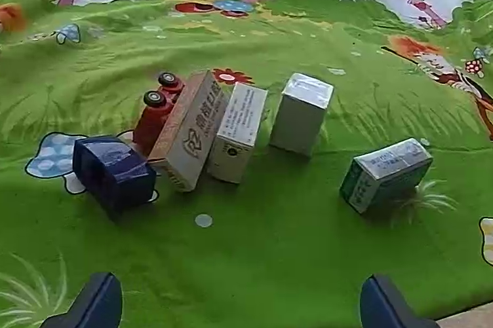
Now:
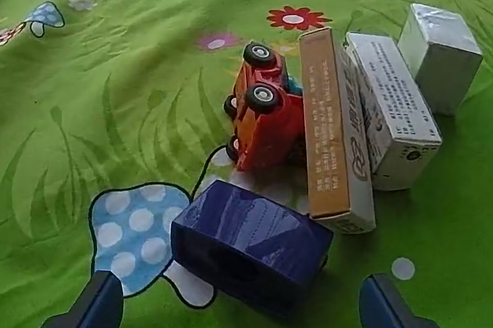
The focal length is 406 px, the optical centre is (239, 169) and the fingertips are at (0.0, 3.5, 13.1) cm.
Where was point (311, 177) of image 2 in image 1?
[157, 141]
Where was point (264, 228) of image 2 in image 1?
[116, 154]
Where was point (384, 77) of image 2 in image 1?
[239, 108]
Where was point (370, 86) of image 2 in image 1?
[225, 110]
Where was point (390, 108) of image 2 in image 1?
[228, 121]
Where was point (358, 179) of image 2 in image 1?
[187, 152]
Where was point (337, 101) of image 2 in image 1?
[189, 106]
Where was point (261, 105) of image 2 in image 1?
[151, 101]
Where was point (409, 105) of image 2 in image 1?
[243, 124]
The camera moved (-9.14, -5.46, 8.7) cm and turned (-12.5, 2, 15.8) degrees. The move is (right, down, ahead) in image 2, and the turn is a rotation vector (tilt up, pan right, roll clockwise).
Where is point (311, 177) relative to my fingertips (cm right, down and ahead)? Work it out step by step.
Same point in image 1: (157, 141)
Lens distortion: small
Corrected for the turn = (157, 141) rotated by (12.5, -2, -15.8) degrees = (122, 77)
Disparity in x = 122 - 311 = -189 px
Pixels from centre = 122 - 239 = -117 px
Depth = (focal length * move right - pixels from centre * move ahead) / disparity = (406 * (-9.14) - (-117) * 8.7) / (-189) = (-3710.84 - (-1017.9)) / (-189) = -2692.94 / (-189) = 14.2 cm
Right of the camera = (x - centre x) * depth / focal length = (311 - 239) * 14.2 / 406 = 2.5 cm
Down from the camera = (y - centre y) * depth / focal length = (177 - 169) * 14.2 / 406 = 0.3 cm
From the fingertips = (right, down, depth) - fingertips = (2.5, 0.3, 14.2) - (0.0, 3.5, 13.1) = (2.5, -3.2, 1.1) cm
Between the fingers? no
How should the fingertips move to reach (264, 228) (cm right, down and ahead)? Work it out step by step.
Same point in image 1: (116, 154)
Lens distortion: small
Corrected for the turn = (116, 154) rotated by (12.5, -2, -15.8) degrees = (86, 102)
Disparity in x = 86 - 264 = -178 px
Pixels from centre = 86 - 239 = -153 px
Depth = (focal length * move right - pixels from centre * move ahead) / disparity = (406 * (-9.14) - (-153) * 8.7) / (-178) = (-3710.84 - (-1331.1)) / (-178) = -2379.74 / (-178) = 13.4 cm
Right of the camera = (x - centre x) * depth / focal length = (264 - 239) * 13.4 / 406 = 0.8 cm
Down from the camera = (y - centre y) * depth / focal length = (228 - 169) * 13.4 / 406 = 1.9 cm
From the fingertips = (right, down, depth) - fingertips = (0.8, 1.9, 13.4) - (0.0, 3.5, 13.1) = (0.8, -1.6, 0.3) cm
Between the fingers? maybe
